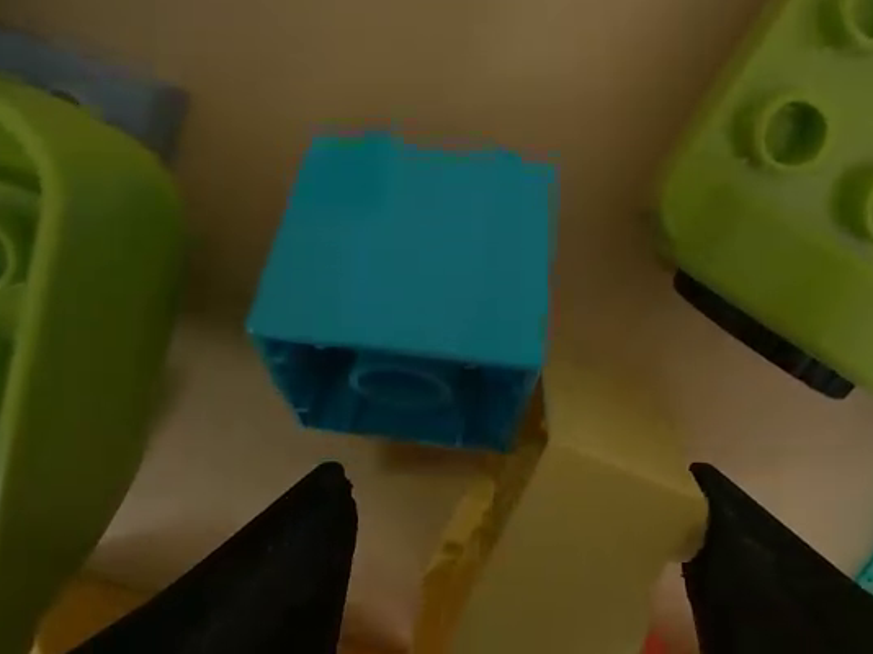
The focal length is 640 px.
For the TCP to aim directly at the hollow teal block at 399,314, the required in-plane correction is 11 millimetres left and 41 millimetres up.
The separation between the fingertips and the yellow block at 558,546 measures 24 millimetres.
